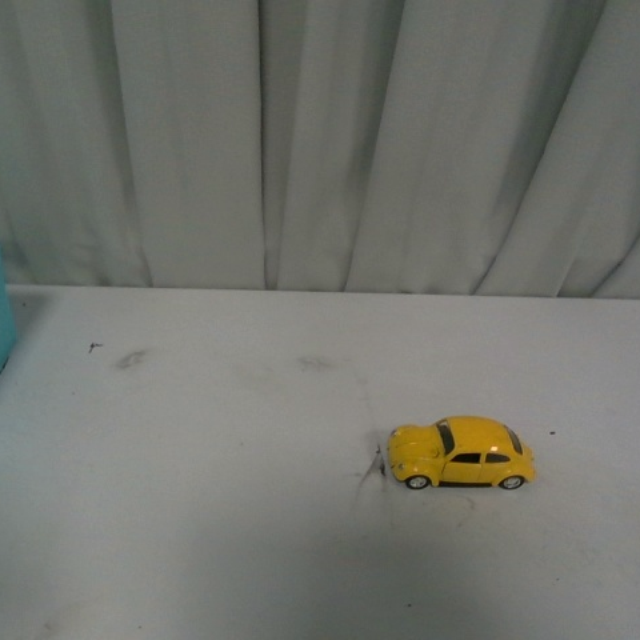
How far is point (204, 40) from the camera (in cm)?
41.1
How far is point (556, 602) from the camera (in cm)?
32.6
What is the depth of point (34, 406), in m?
0.452
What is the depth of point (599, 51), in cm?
40.6
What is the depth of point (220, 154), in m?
0.471
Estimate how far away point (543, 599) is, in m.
0.329
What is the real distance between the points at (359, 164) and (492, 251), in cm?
17.6
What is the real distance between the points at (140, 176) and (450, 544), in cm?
39.7
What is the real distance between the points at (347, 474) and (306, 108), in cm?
30.3
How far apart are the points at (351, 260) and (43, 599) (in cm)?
40.9
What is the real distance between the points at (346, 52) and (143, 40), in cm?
16.3
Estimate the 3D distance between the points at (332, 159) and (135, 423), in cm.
29.7
